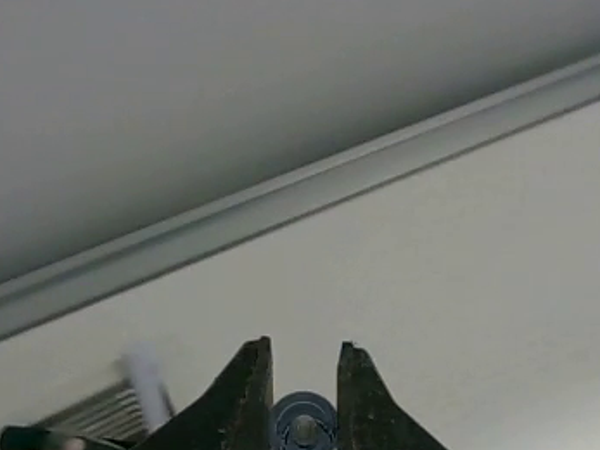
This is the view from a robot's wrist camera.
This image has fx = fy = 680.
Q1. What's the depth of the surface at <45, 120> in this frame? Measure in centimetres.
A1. Roughly 43.0 centimeters.

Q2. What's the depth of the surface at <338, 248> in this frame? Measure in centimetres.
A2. Roughly 50.1 centimeters.

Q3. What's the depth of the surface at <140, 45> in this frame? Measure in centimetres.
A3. Roughly 41.7 centimeters.

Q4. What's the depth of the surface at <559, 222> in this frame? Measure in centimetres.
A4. Roughly 50.5 centimeters.

